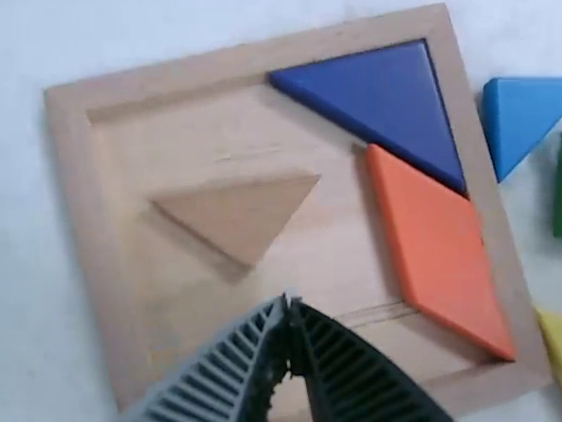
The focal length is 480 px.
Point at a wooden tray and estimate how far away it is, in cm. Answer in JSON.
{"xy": [77, 217], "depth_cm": 13.6}
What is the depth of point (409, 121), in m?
0.14
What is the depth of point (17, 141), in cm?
13.9
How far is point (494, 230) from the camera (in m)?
0.14
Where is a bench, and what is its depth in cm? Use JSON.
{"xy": [17, 37], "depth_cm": 14.2}
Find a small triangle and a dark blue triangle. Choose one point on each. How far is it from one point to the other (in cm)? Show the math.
Small triangle: pixel (241, 211), depth ≈ 14.2 cm
Dark blue triangle: pixel (379, 94), depth ≈ 14.1 cm
Gap across the image ≈ 5.3 cm
Depth gap = 14.2 − 14.1 = 0.1 cm
Straight-line distance = √(gap across the image² + depth gap²) = √(5.3² + 0.1²) = 5.3 cm
